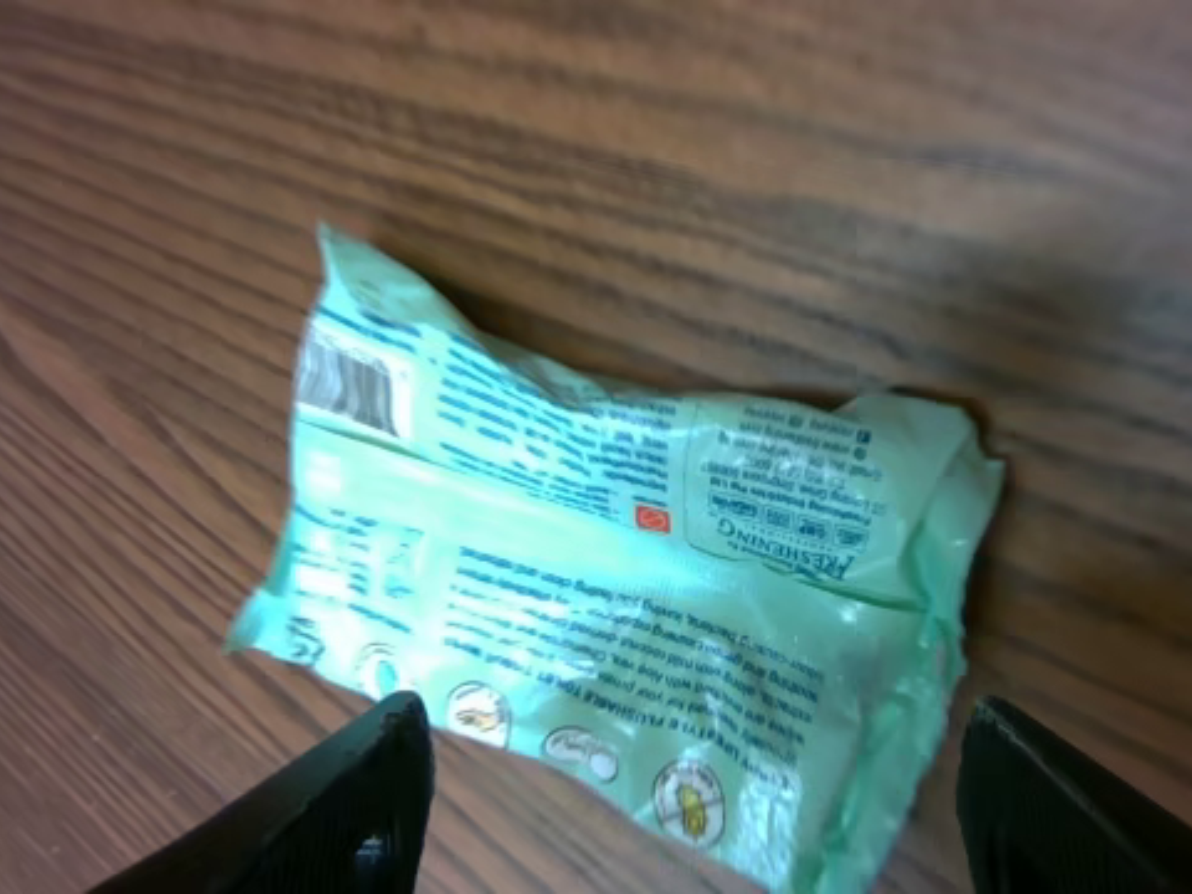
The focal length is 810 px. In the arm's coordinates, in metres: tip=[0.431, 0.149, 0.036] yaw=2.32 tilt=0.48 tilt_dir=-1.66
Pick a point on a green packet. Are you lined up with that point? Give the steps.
Green packet: pixel (644, 569)
Spot straight below the gripper: (743, 673)
Gap right in the picture ~ -0.015 m
Gap up in the picture ~ 0.014 m
Picture right, in the arm's axes = (cos(yaw), sin(yaw)) = (cos(2.32), sin(2.32)) = (-0.681, 0.732)
Picture up, in the arm's axes = (-sin(yaw), cos(yaw)) = (-0.732, -0.681)
Move = gap right * picture right + gap up * picture up = -0.015 * (-0.681, 0.732) + 0.014 * (-0.732, -0.681) = (0.000, -0.021) m
Goal = tip + move = (0.431, 0.149) + (0.000, -0.021) = (0.431, 0.128) m
Length of the move = sqrt(0.000**2 + (-0.021)**2) = 0.021 m
Lined up (within 0.02 m)? 0.021 >= 0.02, so no
